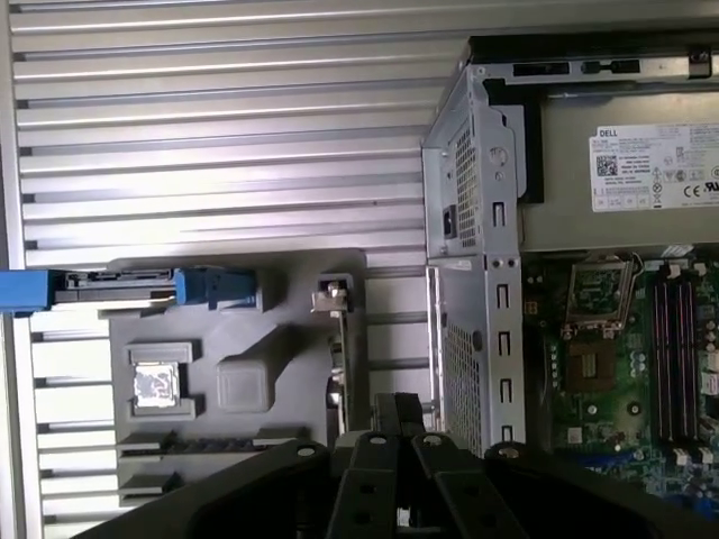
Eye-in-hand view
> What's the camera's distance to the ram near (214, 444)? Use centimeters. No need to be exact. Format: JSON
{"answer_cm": 37}
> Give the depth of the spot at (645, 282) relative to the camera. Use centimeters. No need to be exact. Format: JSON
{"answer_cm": 36}
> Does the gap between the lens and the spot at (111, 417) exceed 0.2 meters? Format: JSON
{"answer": true}
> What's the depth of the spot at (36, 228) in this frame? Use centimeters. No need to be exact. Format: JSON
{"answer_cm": 38}
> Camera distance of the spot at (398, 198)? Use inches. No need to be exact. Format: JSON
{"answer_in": 15}
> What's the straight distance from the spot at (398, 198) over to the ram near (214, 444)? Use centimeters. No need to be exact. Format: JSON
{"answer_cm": 26}
